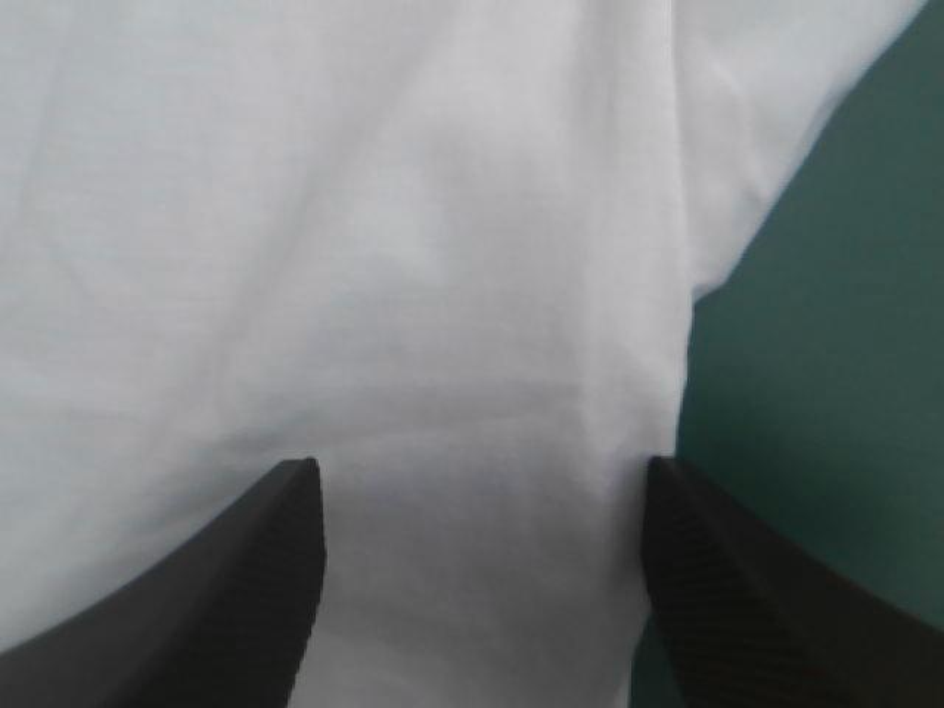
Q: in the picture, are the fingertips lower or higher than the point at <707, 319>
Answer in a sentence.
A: The fingertips are lower in the picture.
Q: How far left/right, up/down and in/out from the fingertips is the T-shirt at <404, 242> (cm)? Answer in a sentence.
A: The TCP reaches the T-shirt at <404, 242> after a tool-frame translation of 1.3cm left, 4.0cm up and 2.3cm forward.
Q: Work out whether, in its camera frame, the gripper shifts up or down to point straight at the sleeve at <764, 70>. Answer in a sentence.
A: Pointing the TCP at the sleeve at <764, 70> means moving it in the image up.
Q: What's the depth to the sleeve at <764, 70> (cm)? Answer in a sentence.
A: From the lens, the sleeve at <764, 70> is about 12.7cm away.
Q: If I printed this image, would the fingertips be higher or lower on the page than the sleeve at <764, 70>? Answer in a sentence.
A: The fingertips are lower in the image.
